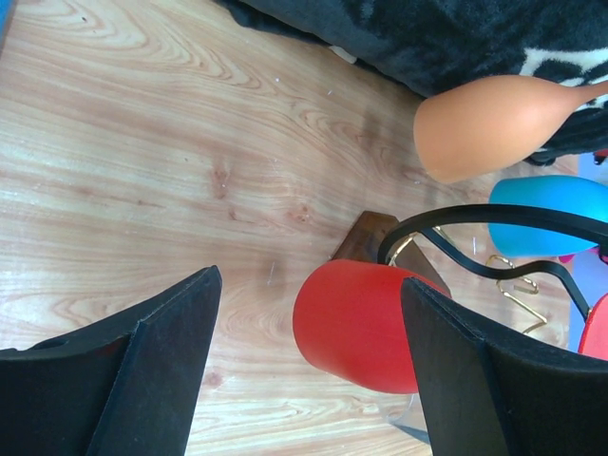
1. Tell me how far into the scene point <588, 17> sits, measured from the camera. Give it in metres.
0.272
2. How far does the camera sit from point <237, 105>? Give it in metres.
0.331
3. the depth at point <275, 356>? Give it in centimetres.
35.2
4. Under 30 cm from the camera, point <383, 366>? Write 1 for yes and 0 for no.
1
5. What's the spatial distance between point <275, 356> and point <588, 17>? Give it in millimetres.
375
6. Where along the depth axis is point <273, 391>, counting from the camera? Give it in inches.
13.8
